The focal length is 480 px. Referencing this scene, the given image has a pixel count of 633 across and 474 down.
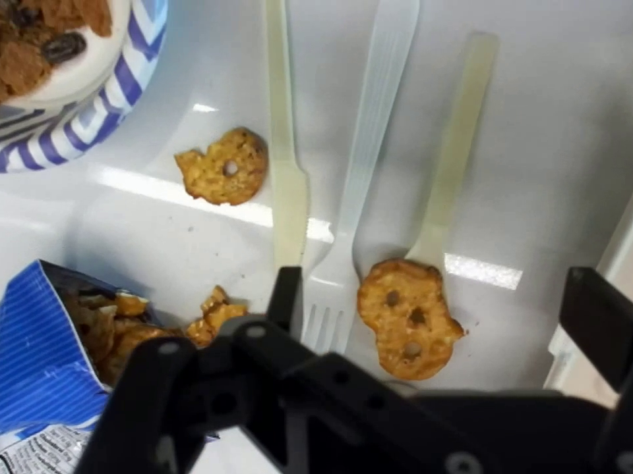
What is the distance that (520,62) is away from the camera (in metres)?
0.200

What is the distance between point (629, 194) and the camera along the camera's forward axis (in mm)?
208

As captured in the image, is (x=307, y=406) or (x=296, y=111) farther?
(x=296, y=111)

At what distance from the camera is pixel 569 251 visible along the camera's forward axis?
0.218 metres

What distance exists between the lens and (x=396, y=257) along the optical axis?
22.7cm

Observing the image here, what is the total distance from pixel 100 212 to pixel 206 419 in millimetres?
160

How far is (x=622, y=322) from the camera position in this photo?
12.3 cm

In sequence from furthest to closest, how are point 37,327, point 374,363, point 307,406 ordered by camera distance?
point 374,363
point 37,327
point 307,406

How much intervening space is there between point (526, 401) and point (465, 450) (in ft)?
0.095

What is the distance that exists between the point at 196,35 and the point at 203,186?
66 millimetres

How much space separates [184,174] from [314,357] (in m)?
0.152

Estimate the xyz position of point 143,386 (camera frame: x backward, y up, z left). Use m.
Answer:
(-0.099, -0.030, 0.035)

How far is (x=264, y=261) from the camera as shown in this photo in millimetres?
238

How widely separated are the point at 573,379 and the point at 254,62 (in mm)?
214

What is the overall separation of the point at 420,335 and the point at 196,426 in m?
0.137

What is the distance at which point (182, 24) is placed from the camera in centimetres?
21.4

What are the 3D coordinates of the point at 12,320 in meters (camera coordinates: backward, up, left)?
(-0.211, -0.036, 0.128)

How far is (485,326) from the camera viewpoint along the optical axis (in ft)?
0.766

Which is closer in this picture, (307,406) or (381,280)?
(307,406)

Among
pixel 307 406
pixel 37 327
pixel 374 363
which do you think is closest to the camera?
pixel 307 406

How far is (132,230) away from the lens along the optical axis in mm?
243

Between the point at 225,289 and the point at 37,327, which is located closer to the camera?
the point at 37,327

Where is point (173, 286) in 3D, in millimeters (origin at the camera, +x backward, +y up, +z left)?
(-248, -25, 72)
